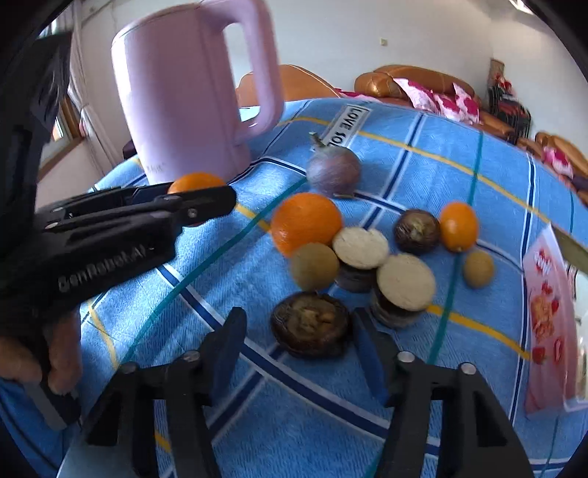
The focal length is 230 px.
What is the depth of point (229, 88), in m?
0.177
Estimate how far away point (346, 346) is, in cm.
11.0
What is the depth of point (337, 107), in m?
0.242
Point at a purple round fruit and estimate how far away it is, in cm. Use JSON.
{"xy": [333, 171], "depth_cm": 17.0}
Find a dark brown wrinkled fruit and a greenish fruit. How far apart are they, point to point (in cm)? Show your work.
Dark brown wrinkled fruit: at (311, 324), depth ~ 10.3 cm
Greenish fruit: at (314, 266), depth ~ 11.3 cm
Difference in the image plane ~ 2.7 cm
Depth difference = 11.3 - 10.3 = 1.0 cm
Distance = sqrt(difference in the image plane**2 + depth difference**2) = sqrt(2.7**2 + 1.0**2) = 2.9 cm
